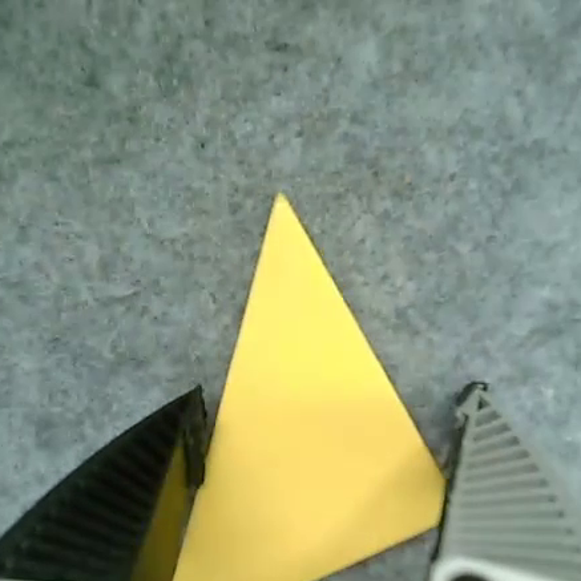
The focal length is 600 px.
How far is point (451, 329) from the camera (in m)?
0.117
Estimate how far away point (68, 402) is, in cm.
12.7
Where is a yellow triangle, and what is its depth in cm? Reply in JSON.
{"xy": [323, 475], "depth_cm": 12.2}
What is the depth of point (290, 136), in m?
0.114
